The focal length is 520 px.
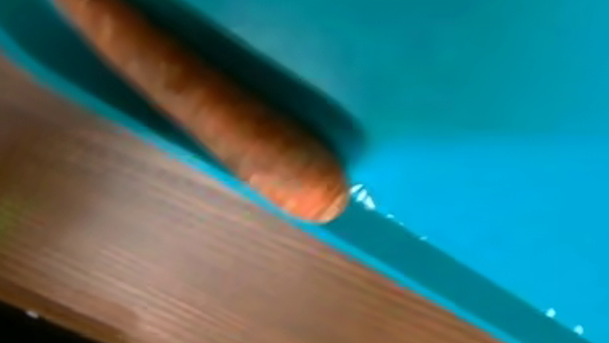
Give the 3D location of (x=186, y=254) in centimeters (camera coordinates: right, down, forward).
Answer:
(-5.5, 4.0, 25.1)

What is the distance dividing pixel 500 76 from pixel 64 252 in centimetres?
21.6

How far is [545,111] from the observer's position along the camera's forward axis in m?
0.18

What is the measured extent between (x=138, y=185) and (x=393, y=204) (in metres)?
0.11

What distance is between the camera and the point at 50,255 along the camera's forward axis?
0.27 m

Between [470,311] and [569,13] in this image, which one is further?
[470,311]

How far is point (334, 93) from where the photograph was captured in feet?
0.61

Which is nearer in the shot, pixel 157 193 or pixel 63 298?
pixel 157 193

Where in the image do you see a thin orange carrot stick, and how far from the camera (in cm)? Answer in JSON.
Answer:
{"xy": [185, 85], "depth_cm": 17.0}

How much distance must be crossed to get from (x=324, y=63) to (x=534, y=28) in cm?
6.9

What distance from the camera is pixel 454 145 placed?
191 mm

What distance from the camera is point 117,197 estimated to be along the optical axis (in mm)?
235

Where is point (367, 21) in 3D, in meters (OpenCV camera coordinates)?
(0.021, -0.048, 0.170)

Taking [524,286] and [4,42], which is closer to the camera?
[4,42]

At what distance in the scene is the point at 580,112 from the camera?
0.17 metres

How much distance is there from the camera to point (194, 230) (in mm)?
240

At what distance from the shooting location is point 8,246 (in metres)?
0.27

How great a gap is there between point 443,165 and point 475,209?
1.02 inches
